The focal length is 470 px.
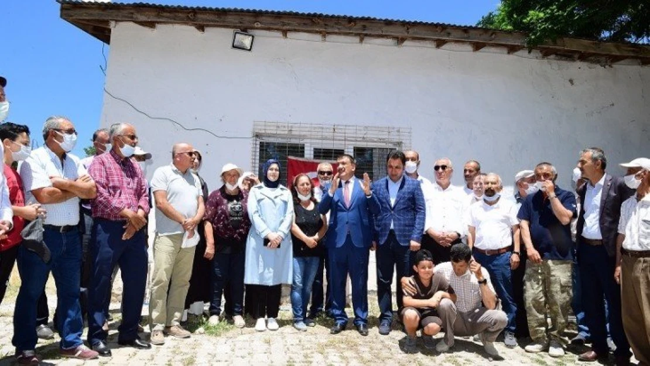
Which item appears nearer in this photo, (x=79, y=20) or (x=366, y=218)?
(x=366, y=218)

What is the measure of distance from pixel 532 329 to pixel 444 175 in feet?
6.29

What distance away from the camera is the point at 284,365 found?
165 inches

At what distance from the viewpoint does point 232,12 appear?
301 inches

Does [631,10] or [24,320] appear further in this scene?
[631,10]

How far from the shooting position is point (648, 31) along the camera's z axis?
9.55 meters

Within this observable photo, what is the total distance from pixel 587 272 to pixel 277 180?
11.2ft

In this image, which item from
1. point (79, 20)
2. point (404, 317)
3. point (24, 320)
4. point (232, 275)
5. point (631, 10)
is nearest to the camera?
point (24, 320)

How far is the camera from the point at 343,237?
5375mm

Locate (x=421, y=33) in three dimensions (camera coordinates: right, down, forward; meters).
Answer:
(1.63, -2.53, 8.03)

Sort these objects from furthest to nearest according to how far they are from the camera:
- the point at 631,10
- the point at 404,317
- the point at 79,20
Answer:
the point at 631,10
the point at 79,20
the point at 404,317

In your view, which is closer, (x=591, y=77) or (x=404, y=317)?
(x=404, y=317)

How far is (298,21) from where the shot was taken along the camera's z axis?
7.75m

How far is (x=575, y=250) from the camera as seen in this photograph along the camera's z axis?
17.0 feet

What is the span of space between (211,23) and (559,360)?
673 cm

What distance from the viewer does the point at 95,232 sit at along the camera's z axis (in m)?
4.30

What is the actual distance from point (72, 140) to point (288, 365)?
8.92 ft

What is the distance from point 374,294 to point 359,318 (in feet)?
7.56

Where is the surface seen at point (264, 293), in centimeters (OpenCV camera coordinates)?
(-71, 129, 553)

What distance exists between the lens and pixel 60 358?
163 inches

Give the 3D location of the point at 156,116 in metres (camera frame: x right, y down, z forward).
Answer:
(-2.78, -1.09, 7.79)

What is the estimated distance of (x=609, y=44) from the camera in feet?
28.0

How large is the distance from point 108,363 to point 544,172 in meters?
4.61
